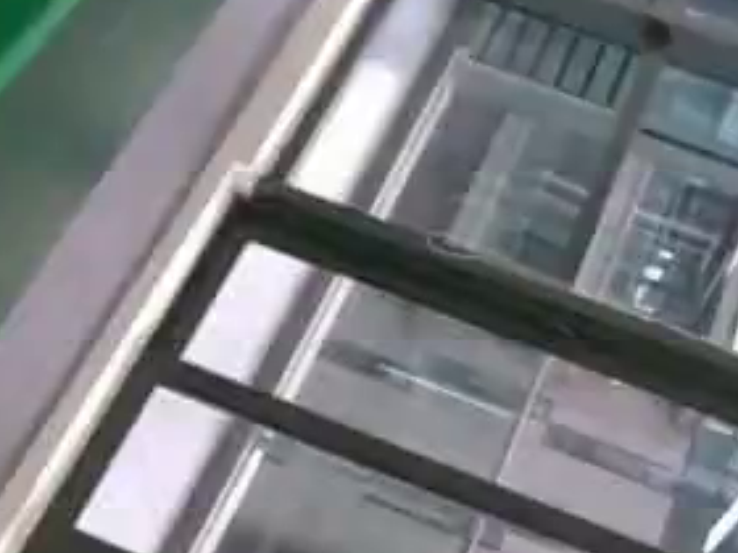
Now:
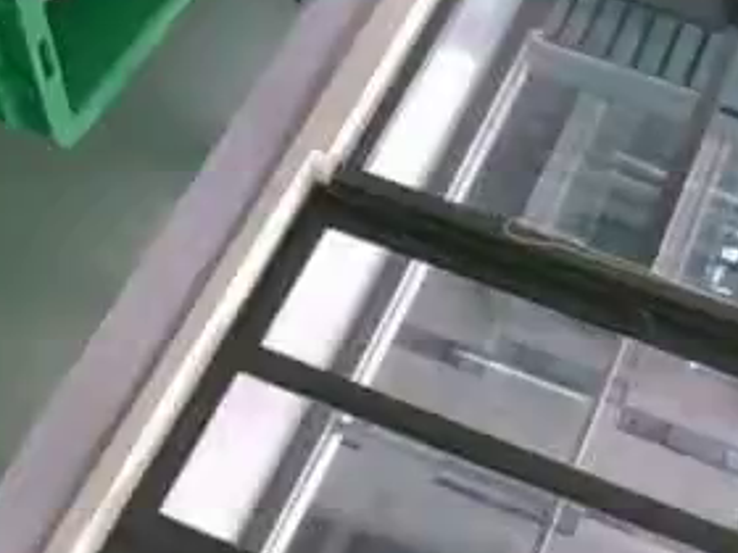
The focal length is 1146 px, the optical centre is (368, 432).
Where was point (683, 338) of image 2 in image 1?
[605, 355]
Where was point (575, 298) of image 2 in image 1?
[499, 315]
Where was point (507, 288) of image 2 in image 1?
[431, 304]
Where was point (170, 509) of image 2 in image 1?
[85, 524]
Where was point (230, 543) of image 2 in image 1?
out of view
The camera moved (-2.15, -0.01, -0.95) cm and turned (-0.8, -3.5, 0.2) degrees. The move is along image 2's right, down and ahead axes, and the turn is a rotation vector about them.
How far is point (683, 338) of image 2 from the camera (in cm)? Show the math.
In image 1: (605, 355)
Lens distortion: small
With the camera's turn undone = (605, 355) rotated by (0.8, 3.5, -0.2) degrees = (679, 337)
Disparity in x = 679 − 683 = -4 px, too small to triangulate
Depth ≈ 322.6 cm
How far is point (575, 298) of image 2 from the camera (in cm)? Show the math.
In image 1: (499, 315)
Lens distortion: small
With the camera's turn undone = (499, 315) rotated by (0.8, 3.5, -0.2) degrees = (570, 297)
Disparity in x = 570 − 575 = -5 px, too small to triangulate
Depth ≈ 328.6 cm
